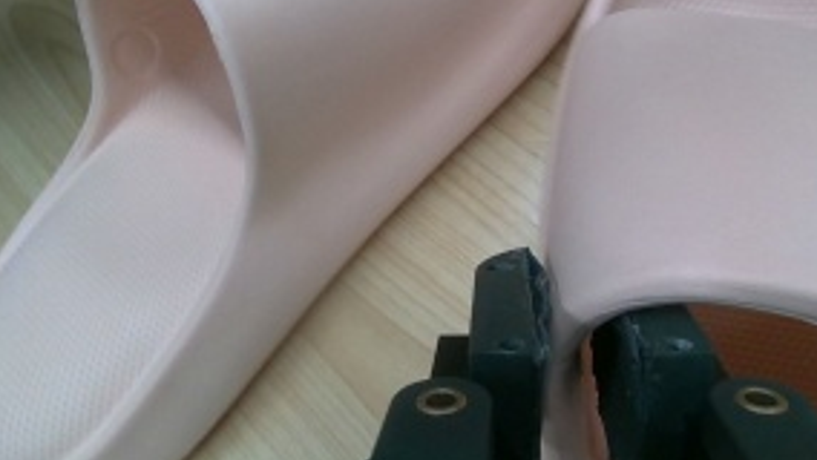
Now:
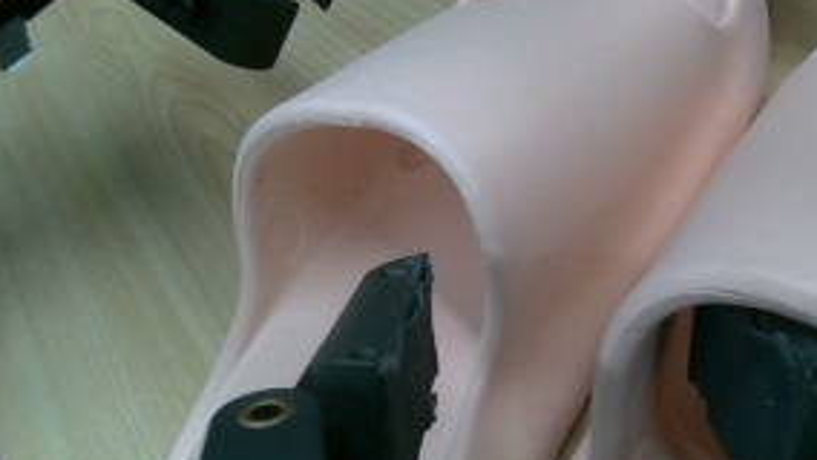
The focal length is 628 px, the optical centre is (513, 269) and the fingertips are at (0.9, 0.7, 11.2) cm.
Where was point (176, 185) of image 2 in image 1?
[22, 86]
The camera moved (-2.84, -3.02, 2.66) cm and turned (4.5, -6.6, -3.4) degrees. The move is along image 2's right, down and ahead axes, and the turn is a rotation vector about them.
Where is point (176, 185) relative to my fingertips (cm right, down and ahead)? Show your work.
Same point in image 1: (22, 86)
Lens distortion: small
Corrected for the turn = (22, 86) rotated by (-4.5, 6.6, 3.4) degrees = (146, 126)
Shift in y = 126 - 185 = -59 px
Pixels from centre = 126 - 269 = -143 px
Depth = (focal length × move down - pixels from centre × move ahead) / shift = (628 × (-3.02) - (-143) × 2.66) / (-59) = (-1896.56 - (-380.38)) / (-59) = -1516.18 / (-59) = 25.7 cm
Right of the camera ≈ -13.9 cm
Down from the camera ≈ -3.5 cm
From the fingertips = (right, down, depth) - fingertips = (-13.9, -3.5, 25.7) - (0.9, 0.7, 11.2) = (-14.8, -4.2, 14.5) cm
Between the fingers? no
